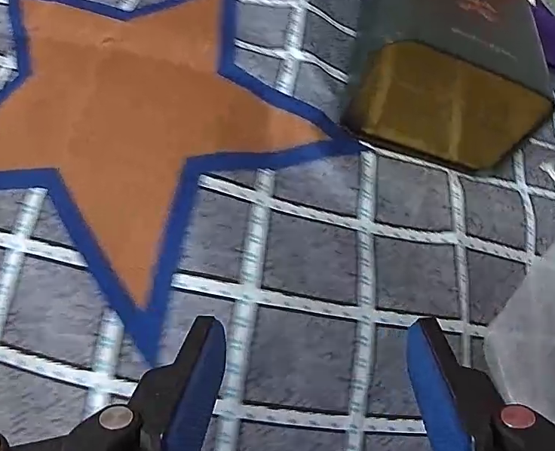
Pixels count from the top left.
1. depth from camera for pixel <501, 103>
The depth of pixel <501, 103> is 0.166 metres.
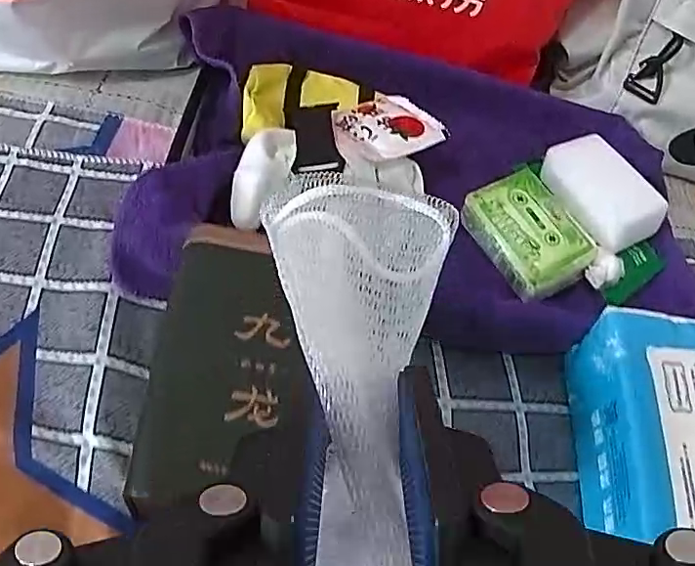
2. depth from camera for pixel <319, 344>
The depth of pixel <319, 344> is 0.123 metres.
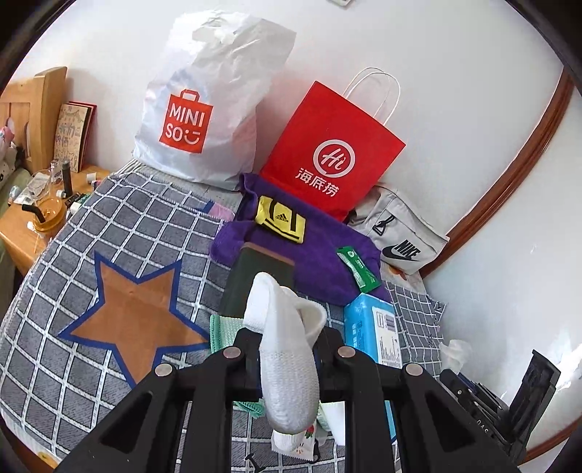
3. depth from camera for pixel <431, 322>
The depth of pixel <431, 322> is 0.546 metres.
